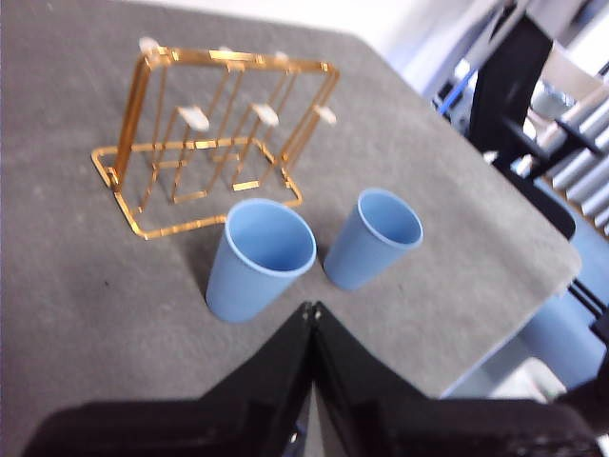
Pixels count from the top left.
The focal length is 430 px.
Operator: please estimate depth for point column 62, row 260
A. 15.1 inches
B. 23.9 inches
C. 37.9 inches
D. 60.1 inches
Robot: A. 15.1 inches
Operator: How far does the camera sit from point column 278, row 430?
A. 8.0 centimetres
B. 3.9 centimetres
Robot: A. 8.0 centimetres
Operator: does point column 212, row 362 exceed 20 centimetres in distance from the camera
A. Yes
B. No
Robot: A. Yes
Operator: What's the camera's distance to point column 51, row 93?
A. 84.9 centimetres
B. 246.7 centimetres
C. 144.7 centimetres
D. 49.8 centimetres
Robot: D. 49.8 centimetres
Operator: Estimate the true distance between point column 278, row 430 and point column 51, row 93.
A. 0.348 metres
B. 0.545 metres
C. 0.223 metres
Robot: B. 0.545 metres
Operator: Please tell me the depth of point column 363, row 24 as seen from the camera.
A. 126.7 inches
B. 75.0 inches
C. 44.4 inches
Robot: C. 44.4 inches
